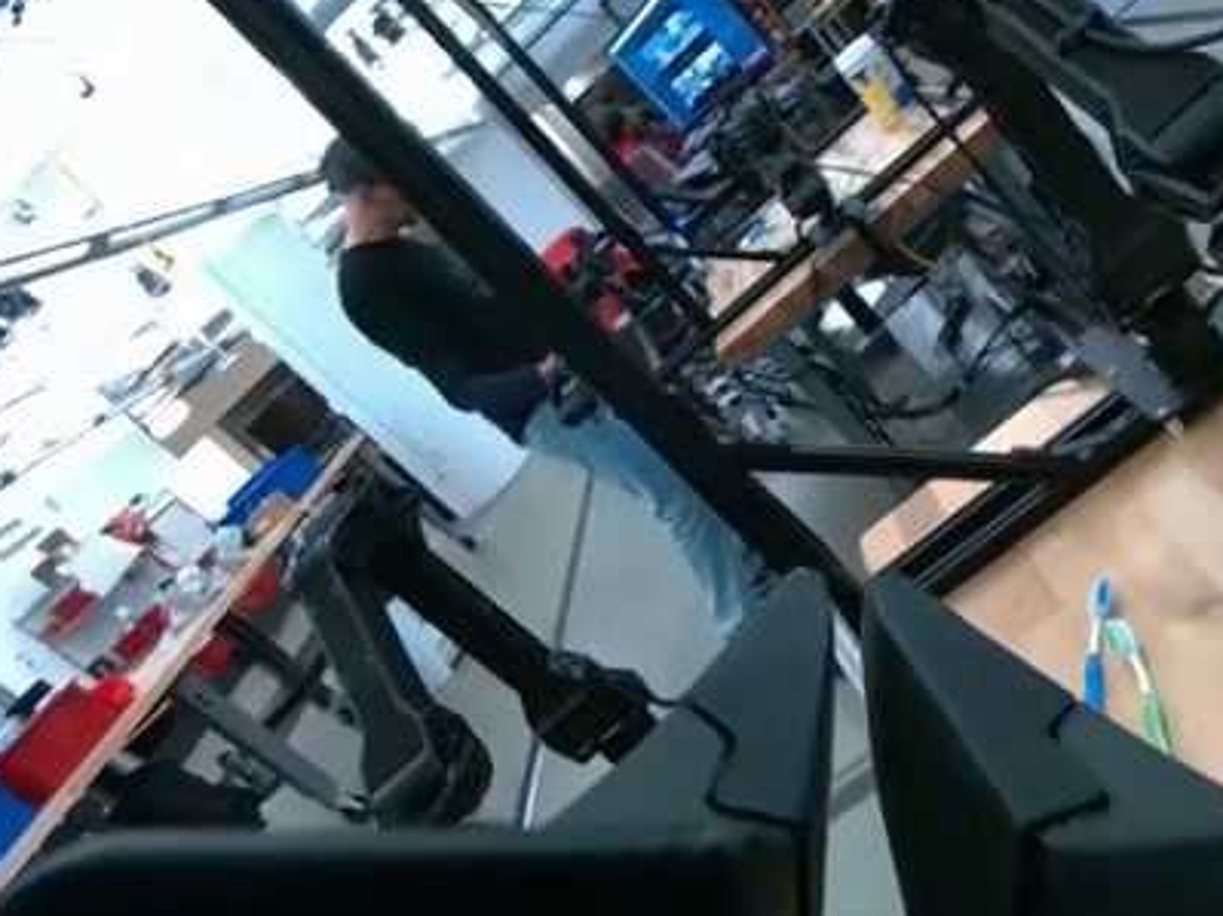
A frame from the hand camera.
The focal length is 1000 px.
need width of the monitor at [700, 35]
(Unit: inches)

15.0

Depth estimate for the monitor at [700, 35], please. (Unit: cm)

334.4

